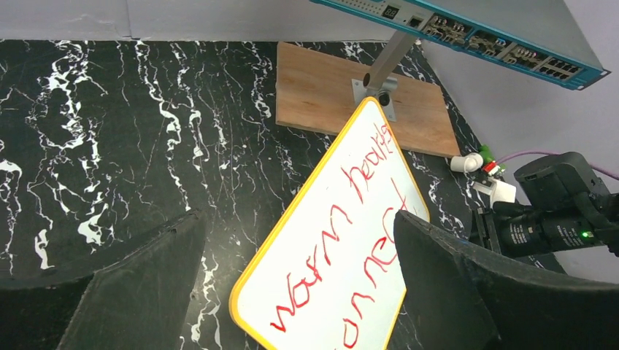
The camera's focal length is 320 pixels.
[INFO] left or right from the jaws to the whiteboard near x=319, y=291: Right.
[INFO] forward gap from fingertips along the gripper's axis to the whiteboard: 4.6 cm.
